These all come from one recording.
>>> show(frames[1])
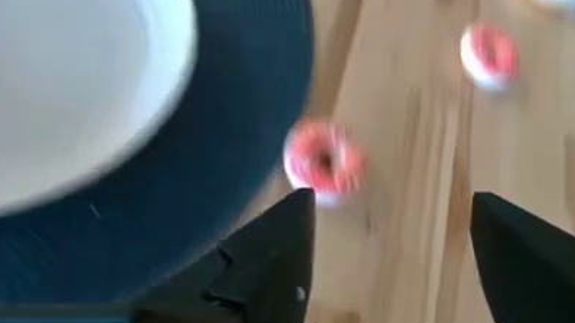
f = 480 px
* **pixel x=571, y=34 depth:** 395 millimetres.
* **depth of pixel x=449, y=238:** 292 millimetres.
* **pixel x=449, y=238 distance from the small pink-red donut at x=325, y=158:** 98 millimetres.
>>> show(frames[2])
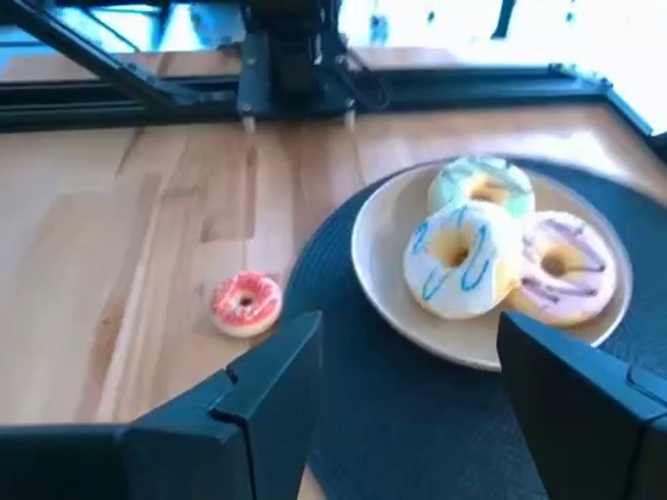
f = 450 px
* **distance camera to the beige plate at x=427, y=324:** 291 millimetres.
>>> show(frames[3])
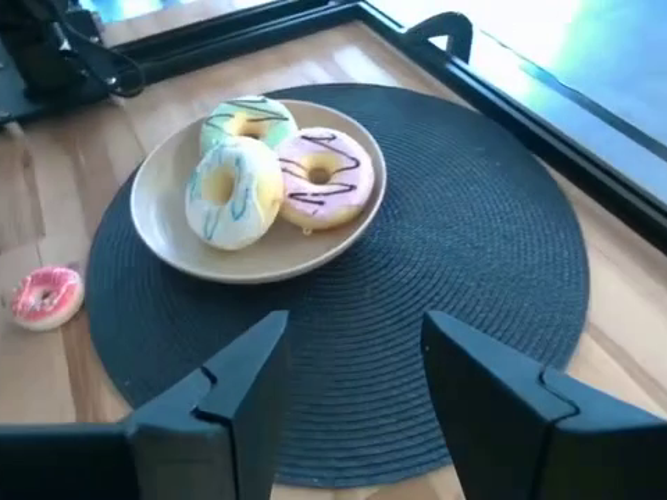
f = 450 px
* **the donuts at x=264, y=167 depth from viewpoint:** 312 millimetres.
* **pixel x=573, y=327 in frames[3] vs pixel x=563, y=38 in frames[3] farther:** Pixel x=563, y=38 in frames[3].
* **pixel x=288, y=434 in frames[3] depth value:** 255 millimetres.
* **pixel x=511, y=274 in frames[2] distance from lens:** 275 millimetres.
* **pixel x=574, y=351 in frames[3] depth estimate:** 282 millimetres.
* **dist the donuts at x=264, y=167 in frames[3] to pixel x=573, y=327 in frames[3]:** 229 millimetres.
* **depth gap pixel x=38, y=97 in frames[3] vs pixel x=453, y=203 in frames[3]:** 82 millimetres.
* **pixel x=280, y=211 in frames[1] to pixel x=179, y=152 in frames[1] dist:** 181 millimetres.
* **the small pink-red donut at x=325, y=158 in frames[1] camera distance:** 272 millimetres.
